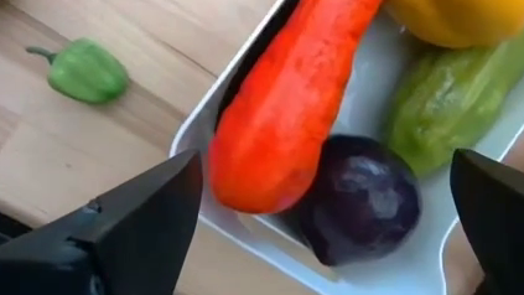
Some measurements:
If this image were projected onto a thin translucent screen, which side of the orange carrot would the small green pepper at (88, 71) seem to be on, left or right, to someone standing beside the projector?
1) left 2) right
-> 1
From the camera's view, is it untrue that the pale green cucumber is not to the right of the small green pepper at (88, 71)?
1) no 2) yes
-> 2
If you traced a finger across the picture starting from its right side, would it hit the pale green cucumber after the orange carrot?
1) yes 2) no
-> 2
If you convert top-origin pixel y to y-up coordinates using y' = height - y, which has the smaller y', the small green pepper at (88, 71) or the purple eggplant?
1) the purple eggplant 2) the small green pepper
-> 1
